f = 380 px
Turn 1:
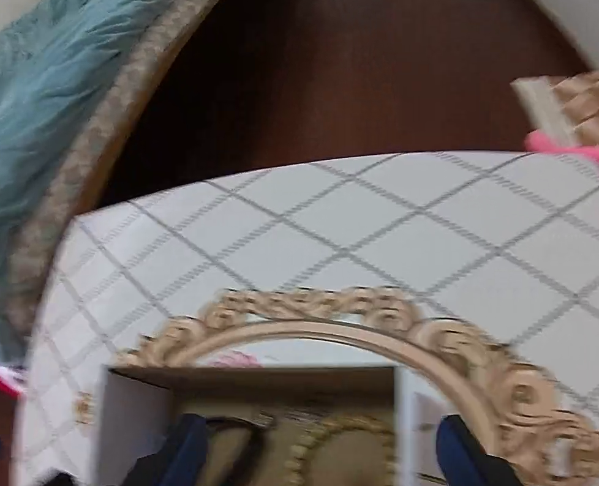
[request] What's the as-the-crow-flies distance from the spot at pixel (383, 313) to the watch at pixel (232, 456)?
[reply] 13.6 centimetres
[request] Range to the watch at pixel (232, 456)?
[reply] 21.1 centimetres
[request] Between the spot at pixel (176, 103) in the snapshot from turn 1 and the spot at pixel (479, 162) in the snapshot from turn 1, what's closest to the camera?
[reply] The spot at pixel (479, 162) in the snapshot from turn 1
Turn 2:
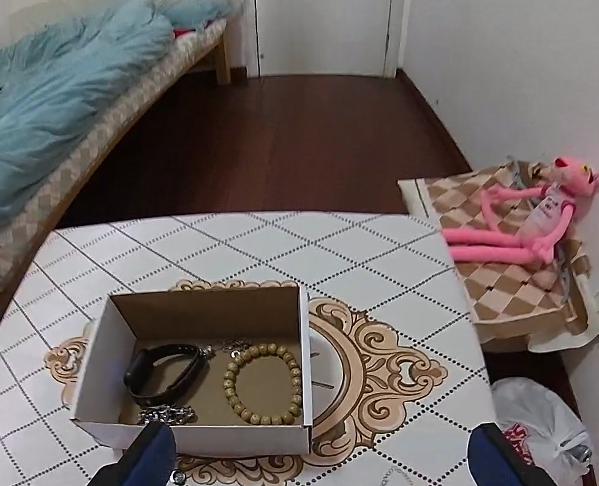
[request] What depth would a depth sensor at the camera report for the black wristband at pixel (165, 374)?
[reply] 32.0 centimetres
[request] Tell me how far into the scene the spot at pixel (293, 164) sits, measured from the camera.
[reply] 143.7 centimetres
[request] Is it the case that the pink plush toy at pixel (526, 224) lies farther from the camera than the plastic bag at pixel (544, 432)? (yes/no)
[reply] Yes
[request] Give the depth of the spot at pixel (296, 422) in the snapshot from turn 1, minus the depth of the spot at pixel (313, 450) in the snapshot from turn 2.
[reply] -5.7 centimetres
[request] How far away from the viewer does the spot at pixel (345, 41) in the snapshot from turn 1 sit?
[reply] 125.5 centimetres
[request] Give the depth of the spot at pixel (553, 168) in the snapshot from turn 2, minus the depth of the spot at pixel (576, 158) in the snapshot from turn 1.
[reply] 38.7 centimetres
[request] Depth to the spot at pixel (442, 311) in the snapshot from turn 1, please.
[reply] 22.2 centimetres
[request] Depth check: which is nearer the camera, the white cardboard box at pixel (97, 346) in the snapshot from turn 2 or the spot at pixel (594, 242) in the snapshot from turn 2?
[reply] The white cardboard box at pixel (97, 346) in the snapshot from turn 2
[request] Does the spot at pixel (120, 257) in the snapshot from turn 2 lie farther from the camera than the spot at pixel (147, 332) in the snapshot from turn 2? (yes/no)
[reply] Yes
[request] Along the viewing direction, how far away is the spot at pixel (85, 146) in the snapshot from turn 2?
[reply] 74.7 centimetres
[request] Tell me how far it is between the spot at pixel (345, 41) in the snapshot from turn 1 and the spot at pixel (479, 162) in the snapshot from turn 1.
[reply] 120.2 centimetres
